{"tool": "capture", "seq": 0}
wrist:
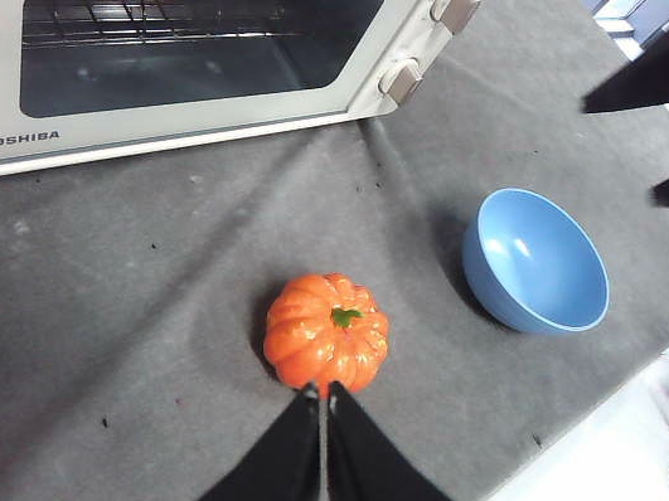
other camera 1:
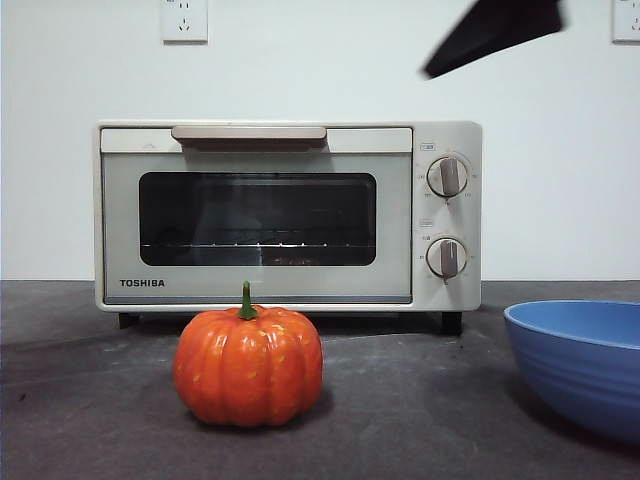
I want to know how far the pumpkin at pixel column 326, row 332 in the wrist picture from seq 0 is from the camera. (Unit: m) 0.351 m
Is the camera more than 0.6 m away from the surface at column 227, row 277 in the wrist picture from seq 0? no
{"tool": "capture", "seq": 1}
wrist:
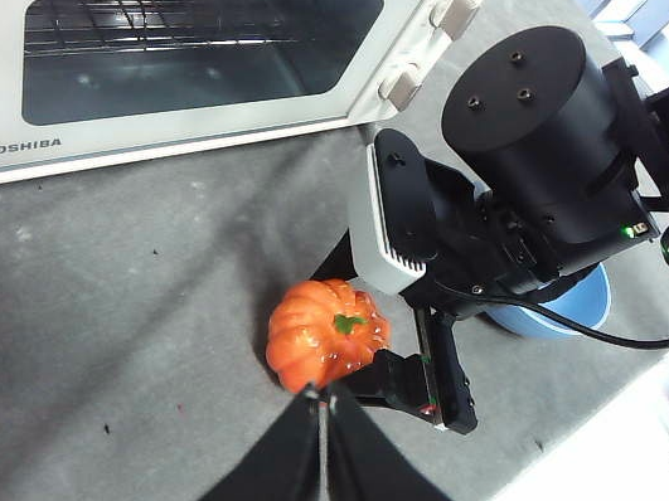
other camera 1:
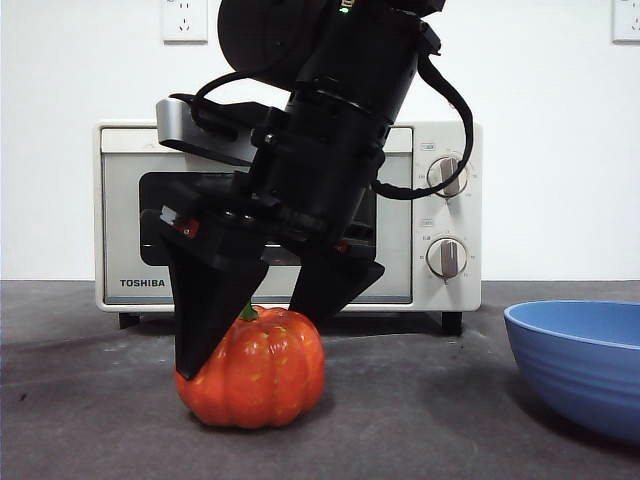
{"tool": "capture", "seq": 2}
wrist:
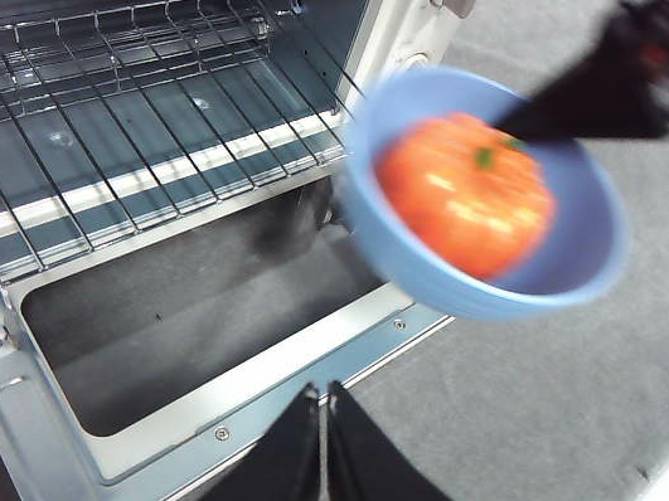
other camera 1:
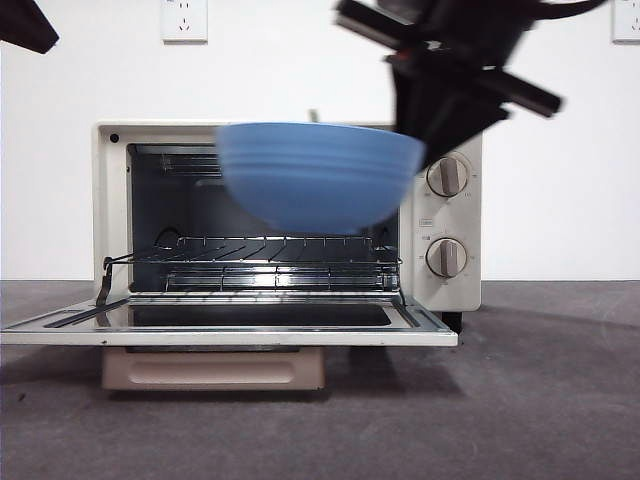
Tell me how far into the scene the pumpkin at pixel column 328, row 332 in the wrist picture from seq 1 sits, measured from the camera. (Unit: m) 0.351 m
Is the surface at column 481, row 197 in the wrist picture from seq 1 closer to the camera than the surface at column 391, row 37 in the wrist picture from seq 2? yes
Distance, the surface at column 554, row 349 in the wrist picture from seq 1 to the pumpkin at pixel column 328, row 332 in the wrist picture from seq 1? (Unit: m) 0.258 m
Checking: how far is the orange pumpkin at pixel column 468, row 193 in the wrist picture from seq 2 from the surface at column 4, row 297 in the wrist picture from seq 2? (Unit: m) 0.228 m
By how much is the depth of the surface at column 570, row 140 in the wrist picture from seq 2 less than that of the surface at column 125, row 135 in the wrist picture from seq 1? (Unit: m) 0.068 m
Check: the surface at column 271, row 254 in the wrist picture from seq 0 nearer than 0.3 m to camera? no
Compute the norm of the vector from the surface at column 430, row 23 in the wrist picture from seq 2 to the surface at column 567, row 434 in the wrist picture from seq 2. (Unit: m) 0.283 m
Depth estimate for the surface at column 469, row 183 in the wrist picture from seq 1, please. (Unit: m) 0.311 m
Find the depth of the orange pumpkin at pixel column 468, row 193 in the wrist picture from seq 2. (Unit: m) 0.254 m
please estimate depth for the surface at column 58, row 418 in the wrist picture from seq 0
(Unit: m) 0.306 m
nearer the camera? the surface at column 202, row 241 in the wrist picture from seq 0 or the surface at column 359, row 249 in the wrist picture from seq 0 the surface at column 202, row 241 in the wrist picture from seq 0
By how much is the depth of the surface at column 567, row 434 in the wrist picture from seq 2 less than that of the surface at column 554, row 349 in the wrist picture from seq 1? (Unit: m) 0.138 m
